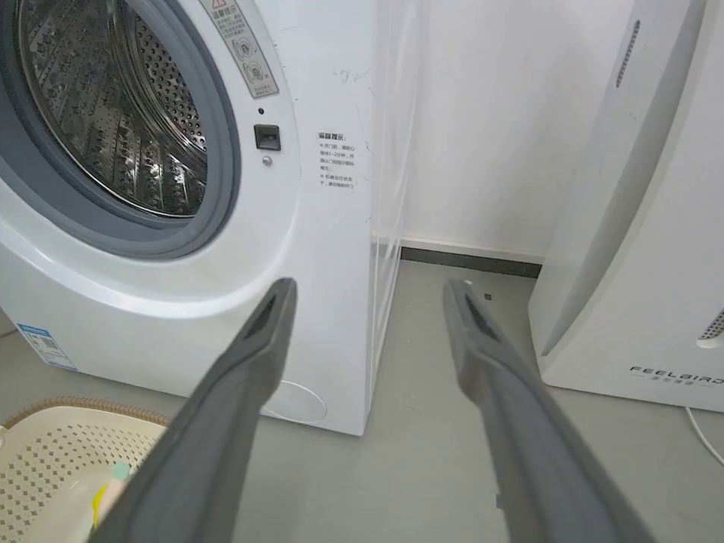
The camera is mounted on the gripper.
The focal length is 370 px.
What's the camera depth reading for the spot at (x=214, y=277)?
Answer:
Approximately 46 cm.
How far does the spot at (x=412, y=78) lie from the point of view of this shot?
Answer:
Approximately 57 cm.
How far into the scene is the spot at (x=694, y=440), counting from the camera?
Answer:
Approximately 59 cm.
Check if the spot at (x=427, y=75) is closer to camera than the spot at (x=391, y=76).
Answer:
No.
